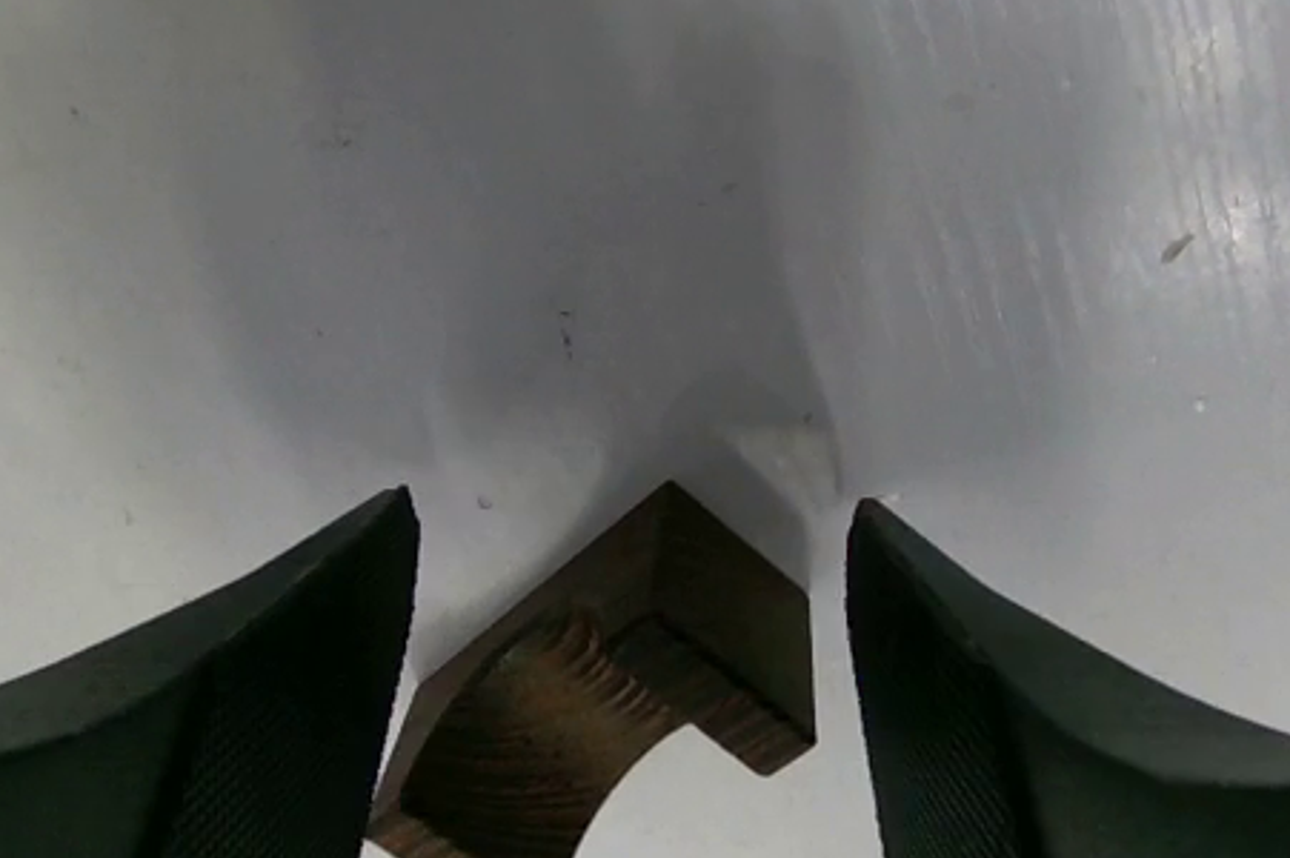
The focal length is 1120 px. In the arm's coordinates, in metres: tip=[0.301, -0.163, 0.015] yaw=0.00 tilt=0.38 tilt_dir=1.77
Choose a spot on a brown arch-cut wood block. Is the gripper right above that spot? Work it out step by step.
Brown arch-cut wood block: pixel (665, 627)
Going straight down, the gripper lands at: (626, 517)
Gap right in the picture ~ 0.007 m
Gap up in the picture ~ 0.001 m
Picture right, in the arm's axes = (cos(yaw), sin(yaw)) = (cos(0.00), sin(0.00)) = (1.000, 0.000)
Picture up, in the arm's axes = (-sin(yaw), cos(yaw)) = (0.000, 1.000)
Move = gap right * picture right + gap up * picture up = 0.007 * (1.000, 0.000) + 0.001 * (0.000, 1.000) = (0.007, 0.001) m
New position = tip + move = (0.301, -0.163) + (0.007, 0.001) = (0.308, -0.162) m
Distance to move = sqrt(0.007**2 + 0.001**2) = 0.007 m
Lined up (within 0.02 m)? 0.007 < 0.02, so yes
